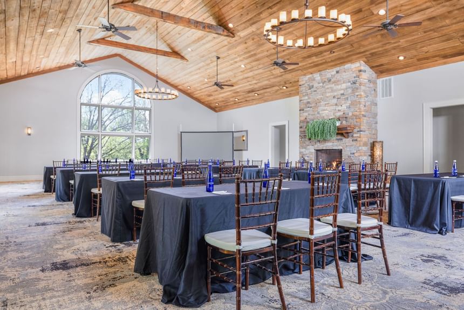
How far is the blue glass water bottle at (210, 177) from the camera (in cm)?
289.5
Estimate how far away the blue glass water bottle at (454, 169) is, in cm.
525.4
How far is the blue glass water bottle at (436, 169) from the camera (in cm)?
505.9
